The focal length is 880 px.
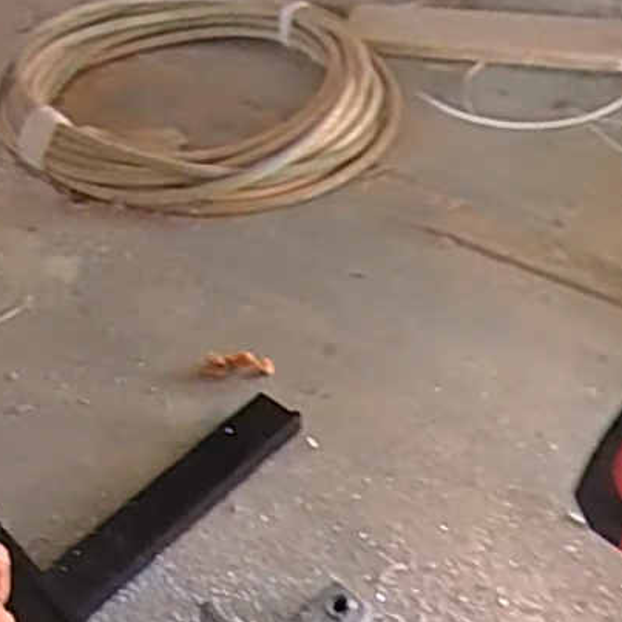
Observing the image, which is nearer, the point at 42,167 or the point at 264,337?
the point at 264,337

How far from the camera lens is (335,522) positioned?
24.82 inches

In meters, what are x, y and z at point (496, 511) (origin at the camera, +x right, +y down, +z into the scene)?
(0.132, 0.144, 0.638)

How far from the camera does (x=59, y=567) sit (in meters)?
0.58

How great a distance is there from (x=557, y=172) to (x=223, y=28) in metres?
0.46

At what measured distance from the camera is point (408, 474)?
2.158 ft

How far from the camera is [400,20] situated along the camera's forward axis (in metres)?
1.15

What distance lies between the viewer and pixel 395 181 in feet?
3.03

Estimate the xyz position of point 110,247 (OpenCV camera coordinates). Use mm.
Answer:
(-195, -62, 854)

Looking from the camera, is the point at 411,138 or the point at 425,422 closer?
the point at 425,422

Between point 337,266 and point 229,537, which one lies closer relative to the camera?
point 229,537

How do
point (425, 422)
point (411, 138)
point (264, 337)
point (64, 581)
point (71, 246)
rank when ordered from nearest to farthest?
point (64, 581) → point (425, 422) → point (264, 337) → point (71, 246) → point (411, 138)

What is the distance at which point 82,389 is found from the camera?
2.366 ft

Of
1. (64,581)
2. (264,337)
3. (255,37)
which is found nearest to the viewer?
(64,581)

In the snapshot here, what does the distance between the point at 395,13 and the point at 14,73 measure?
1.596 feet

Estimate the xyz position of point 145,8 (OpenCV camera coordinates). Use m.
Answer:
(-0.203, -0.369, 1.099)

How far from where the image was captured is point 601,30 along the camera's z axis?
109.0cm

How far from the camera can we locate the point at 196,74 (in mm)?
1138

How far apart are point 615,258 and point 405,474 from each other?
1.045 feet

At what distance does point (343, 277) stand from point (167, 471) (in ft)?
0.85

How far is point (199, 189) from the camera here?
87.7 centimetres

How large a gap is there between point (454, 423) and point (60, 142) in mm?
500

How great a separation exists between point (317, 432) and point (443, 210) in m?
0.30
